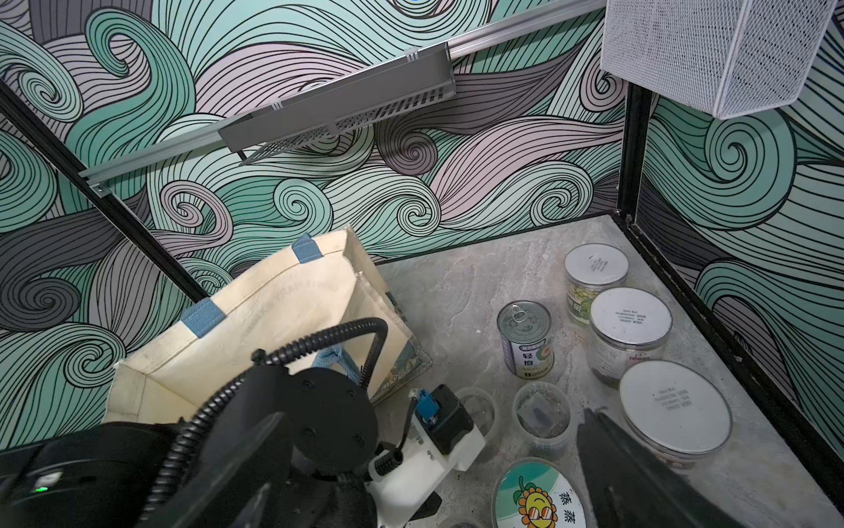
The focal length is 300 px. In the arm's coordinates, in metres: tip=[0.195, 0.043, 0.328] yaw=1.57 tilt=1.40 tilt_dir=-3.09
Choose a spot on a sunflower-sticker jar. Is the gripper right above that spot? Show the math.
Sunflower-sticker jar: pixel (539, 498)
Where the gripper would land: below the picture
Error right in the picture: about 0.038 m
Error up in the picture: about 0.055 m
Picture right, in the arm's axes = (cos(yaw), sin(yaw)) = (cos(1.57), sin(1.57)) = (0.001, 1.000)
Picture up, in the arm's axes = (-sin(yaw), cos(yaw)) = (-1.000, 0.001)
Move = error right * picture right + error up * picture up = 0.038 * (0.001, 1.000) + 0.055 * (-1.000, 0.001) = (-0.055, 0.038) m
Target = tip + move = (0.195, 0.043) + (-0.055, 0.038) = (0.140, 0.081) m
Length of the move = sqrt((-0.055)^2 + 0.038^2) = 0.067 m
Lined up (within 0.02 m)? 0.067 >= 0.02, so no
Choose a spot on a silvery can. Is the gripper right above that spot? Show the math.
Silvery can: pixel (524, 337)
Where the gripper would land: below the picture
Error right in the picture: about 0.065 m
Error up in the picture: about 0.223 m
Picture right, in the arm's axes = (cos(yaw), sin(yaw)) = (cos(1.57), sin(1.57)) = (0.001, 1.000)
Picture up, in the arm's axes = (-sin(yaw), cos(yaw)) = (-1.000, 0.001)
Move = error right * picture right + error up * picture up = 0.065 * (0.001, 1.000) + 0.223 * (-1.000, 0.001) = (-0.223, 0.065) m
Target = tip + move = (0.195, 0.043) + (-0.223, 0.065) = (-0.028, 0.108) m
Length of the move = sqrt((-0.223)^2 + 0.065^2) = 0.232 m
Lined up (within 0.02 m)? 0.232 >= 0.02, so no
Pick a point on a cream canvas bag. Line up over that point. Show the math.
Cream canvas bag: pixel (274, 311)
Where the gripper would land: below the picture
Error right in the picture: about -0.291 m
Error up in the picture: about 0.269 m
Picture right, in the arm's axes = (cos(yaw), sin(yaw)) = (cos(1.57), sin(1.57)) = (0.001, 1.000)
Picture up, in the arm's axes = (-sin(yaw), cos(yaw)) = (-1.000, 0.001)
Move = error right * picture right + error up * picture up = -0.291 * (0.001, 1.000) + 0.269 * (-1.000, 0.001) = (-0.269, -0.291) m
Target = tip + move = (0.195, 0.043) + (-0.269, -0.291) = (-0.074, -0.248) m
Length of the move = sqrt((-0.269)^2 + (-0.291)^2) = 0.396 m
Lined up before moving (within 0.02 m)? 0.396 >= 0.02, so no
